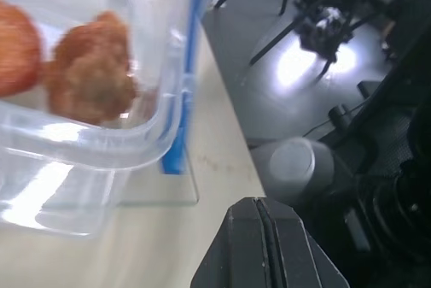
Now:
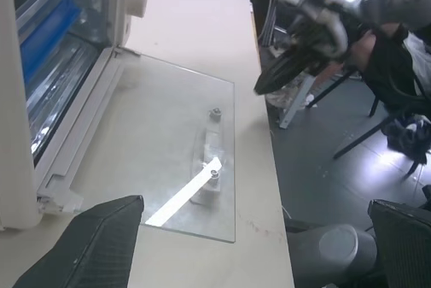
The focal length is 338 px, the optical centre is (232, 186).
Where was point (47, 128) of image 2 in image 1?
out of view
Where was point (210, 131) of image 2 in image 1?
hidden
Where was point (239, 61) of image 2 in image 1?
out of view
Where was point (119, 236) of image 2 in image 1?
on the gripper
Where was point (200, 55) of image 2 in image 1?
out of view
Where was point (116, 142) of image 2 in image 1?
out of view
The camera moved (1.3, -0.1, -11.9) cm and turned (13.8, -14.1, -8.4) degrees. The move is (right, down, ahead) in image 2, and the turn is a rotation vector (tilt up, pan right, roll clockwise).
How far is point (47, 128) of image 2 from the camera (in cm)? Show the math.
Same point in image 1: out of view, so can't triangulate
Depth ≈ 26.3 cm
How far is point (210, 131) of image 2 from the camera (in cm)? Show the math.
Same point in image 1: hidden, so can't triangulate
Depth ≈ 37.0 cm
